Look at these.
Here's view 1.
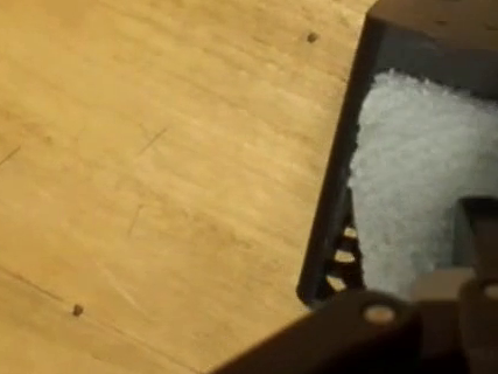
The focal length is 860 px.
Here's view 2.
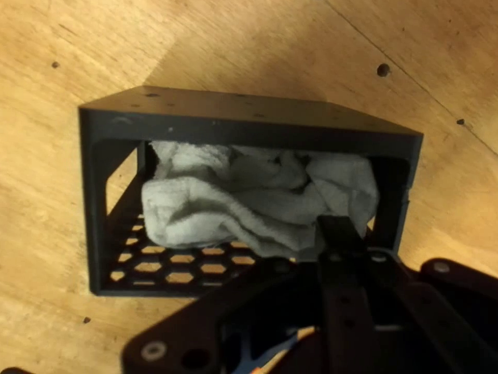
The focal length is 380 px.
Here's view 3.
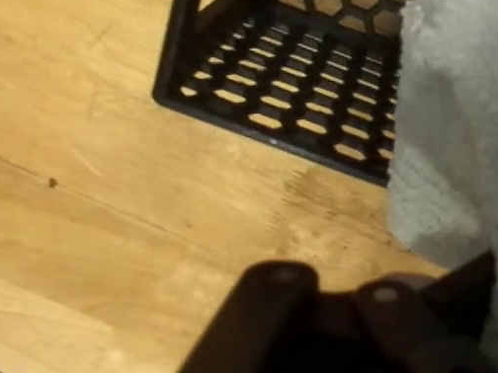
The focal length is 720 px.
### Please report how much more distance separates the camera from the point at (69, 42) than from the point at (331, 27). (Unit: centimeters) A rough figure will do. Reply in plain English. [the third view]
It's 5cm deeper.

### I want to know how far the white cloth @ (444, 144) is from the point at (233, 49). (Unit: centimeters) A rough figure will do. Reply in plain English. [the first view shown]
~17cm

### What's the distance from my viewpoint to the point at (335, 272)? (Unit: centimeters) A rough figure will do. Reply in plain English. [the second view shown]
Somewhere near 12cm.

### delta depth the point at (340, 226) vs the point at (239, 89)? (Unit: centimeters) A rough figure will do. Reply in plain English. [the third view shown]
It's 14cm farther away.

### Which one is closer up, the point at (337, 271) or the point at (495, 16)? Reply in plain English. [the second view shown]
The point at (337, 271) is closer.

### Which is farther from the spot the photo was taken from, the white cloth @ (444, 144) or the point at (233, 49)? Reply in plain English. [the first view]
The point at (233, 49).

